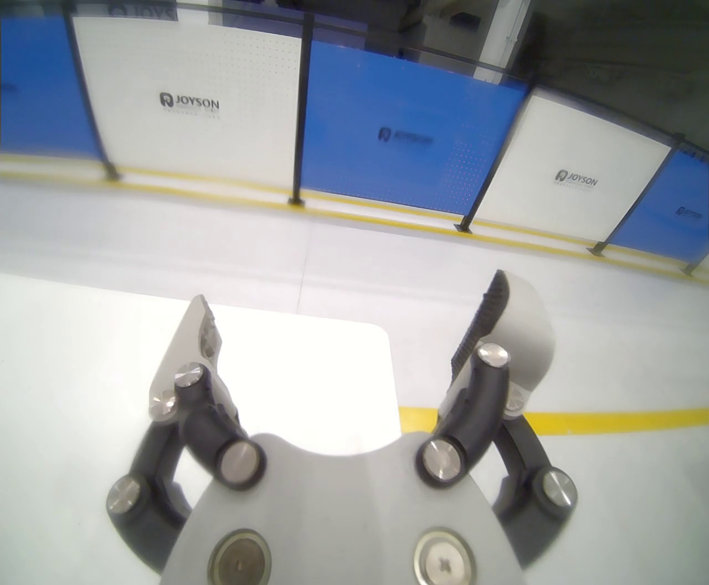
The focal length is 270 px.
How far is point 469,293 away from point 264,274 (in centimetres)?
121.5

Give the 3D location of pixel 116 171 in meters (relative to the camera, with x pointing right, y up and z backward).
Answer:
(-1.806, 0.810, -1.927)

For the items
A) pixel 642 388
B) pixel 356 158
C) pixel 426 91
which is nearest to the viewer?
pixel 642 388

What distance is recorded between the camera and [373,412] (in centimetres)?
37.5

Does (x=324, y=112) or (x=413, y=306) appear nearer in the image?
(x=413, y=306)

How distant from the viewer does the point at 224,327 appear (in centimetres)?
43.6

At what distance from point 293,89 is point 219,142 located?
2.100ft

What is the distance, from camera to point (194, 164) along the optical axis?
193.2 centimetres

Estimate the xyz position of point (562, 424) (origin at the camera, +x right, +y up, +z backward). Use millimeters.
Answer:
(899, -631, -1086)

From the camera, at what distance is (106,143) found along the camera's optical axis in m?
1.799

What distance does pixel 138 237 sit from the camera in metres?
1.485

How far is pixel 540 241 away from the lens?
7.616ft

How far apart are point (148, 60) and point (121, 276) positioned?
134.2 centimetres

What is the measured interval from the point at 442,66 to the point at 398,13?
15.76 inches

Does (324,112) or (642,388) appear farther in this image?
(324,112)

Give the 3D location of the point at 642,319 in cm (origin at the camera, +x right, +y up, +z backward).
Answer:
(202.6, -29.4, -173.2)

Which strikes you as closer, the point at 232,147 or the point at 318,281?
the point at 318,281

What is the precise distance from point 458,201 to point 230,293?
1851 mm

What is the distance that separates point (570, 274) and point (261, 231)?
2294mm

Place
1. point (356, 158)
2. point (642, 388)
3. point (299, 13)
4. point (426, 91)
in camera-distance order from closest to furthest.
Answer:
1. point (642, 388)
2. point (299, 13)
3. point (426, 91)
4. point (356, 158)

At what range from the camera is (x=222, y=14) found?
139.4 centimetres

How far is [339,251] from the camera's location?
5.588ft

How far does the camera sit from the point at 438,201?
2.174 m
